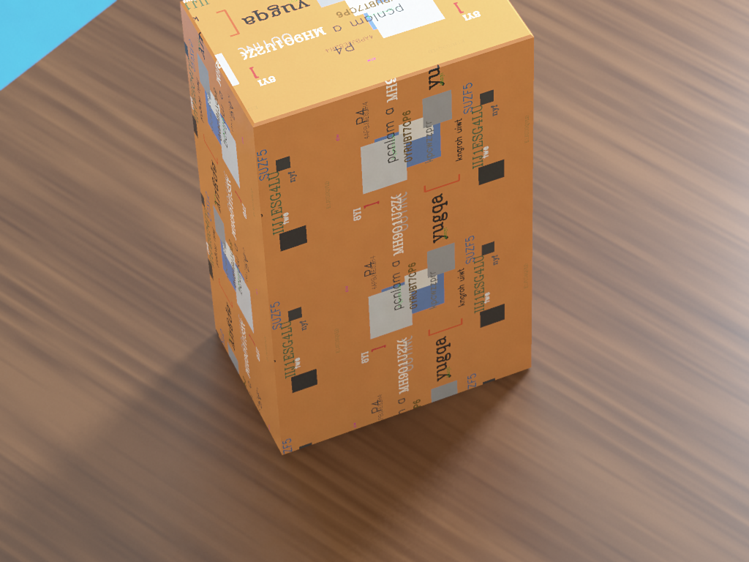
what depth is the box at pixel <364, 200> at
Report lengths in centimetres.
Answer:
94.1
distance from camera to the point at <588, 555>? Report lengths in centimetres.
Answer:
98.0
Quick check: how far is the point at <93, 15> from the box at pixel <364, 200>? Report lengths in centimetres.
Answer:
148.3
Give me the depth of the point at <336, 272>. Report lengths in centimetres.
Answer:
95.9
Estimate the camera's range to the point at <192, 186>. Report lengths in centimetres.
Answer:
110.3
Need to know the nearer one: the point at <627, 50> or the point at <93, 15>.
Answer:
point at <627, 50>
